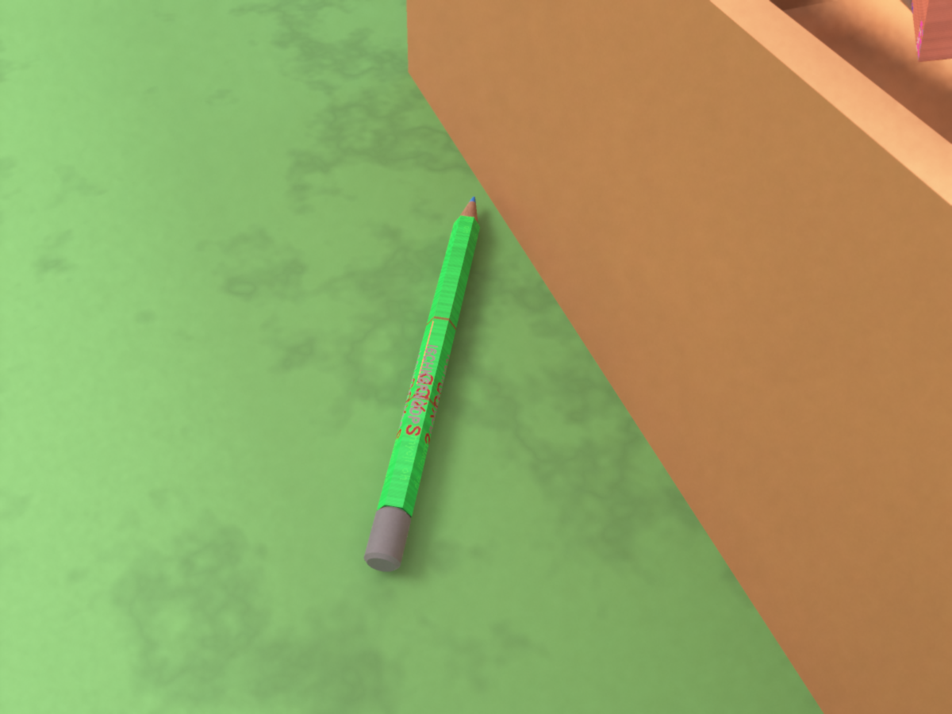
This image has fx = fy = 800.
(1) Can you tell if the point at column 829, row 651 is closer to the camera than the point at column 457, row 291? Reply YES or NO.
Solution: YES
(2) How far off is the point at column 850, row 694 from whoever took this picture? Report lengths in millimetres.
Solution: 175
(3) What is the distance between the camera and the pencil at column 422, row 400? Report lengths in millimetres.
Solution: 229
